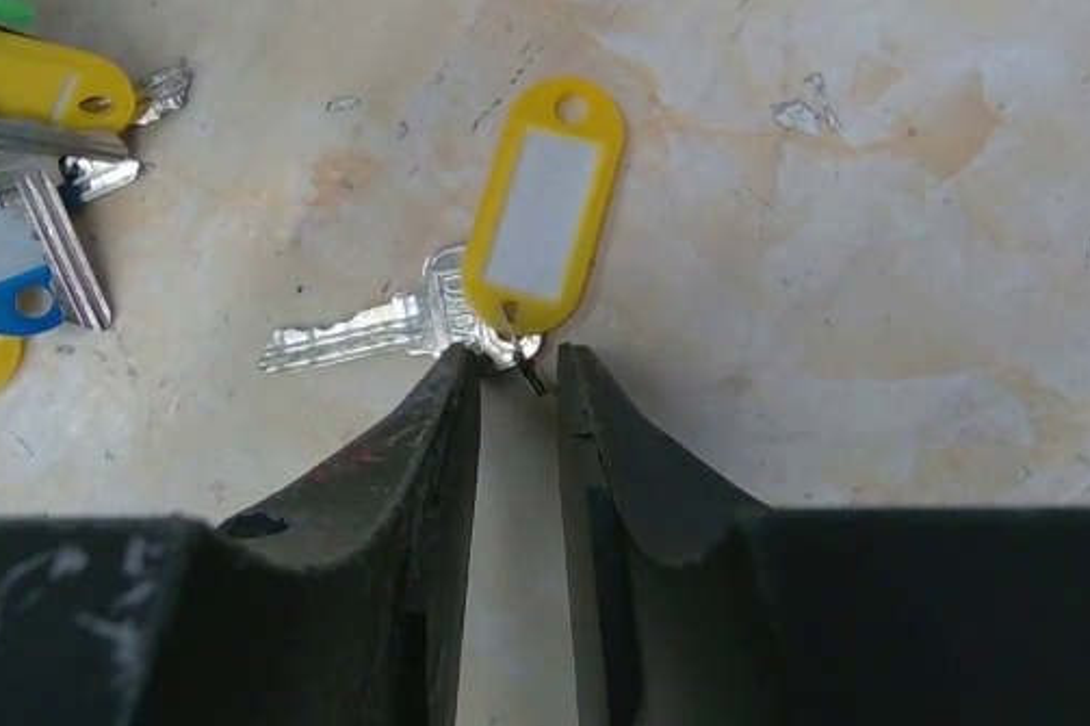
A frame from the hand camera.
**Question:** If the camera stays put, does the yellow-tagged key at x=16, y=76 need to go right or left to end up horizontally centred?
**Answer:** right

**Question:** Judging by the photo, is the yellow-tagged key more to the left or more to the right than the yellow tag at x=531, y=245?
**Answer:** left

**Question:** Does the yellow tag measure narrower than 40 mm? Reply YES or NO.
**Answer:** YES

**Question:** To land on the yellow tag, should the yellow-tagged key move up or down on screen?
**Answer:** down

